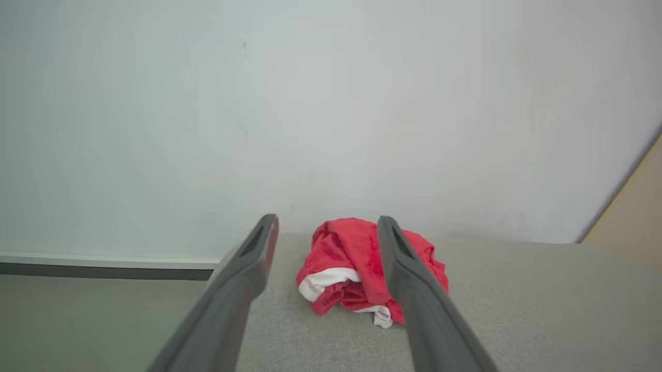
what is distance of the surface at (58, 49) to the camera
approximately 409 millimetres

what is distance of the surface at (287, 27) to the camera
approximately 470 millimetres

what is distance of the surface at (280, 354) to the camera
approximately 238 millimetres

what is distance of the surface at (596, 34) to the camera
approximately 567 millimetres

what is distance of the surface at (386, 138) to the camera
approximately 616 millimetres

